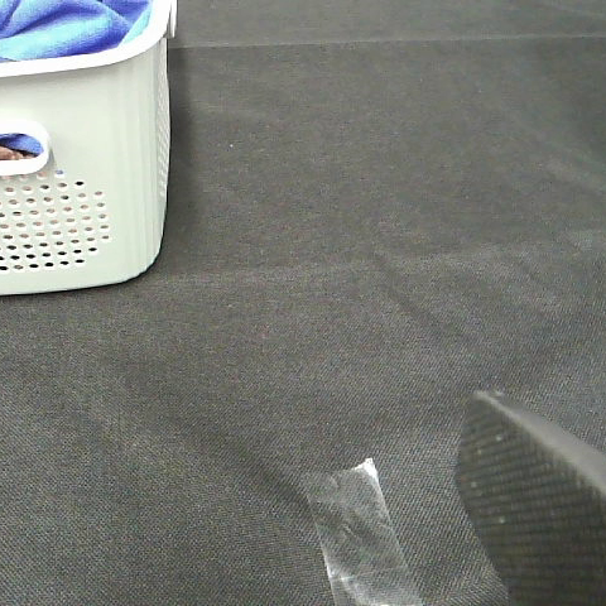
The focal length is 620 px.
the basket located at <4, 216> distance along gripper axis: 279 millimeters
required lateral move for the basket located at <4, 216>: left
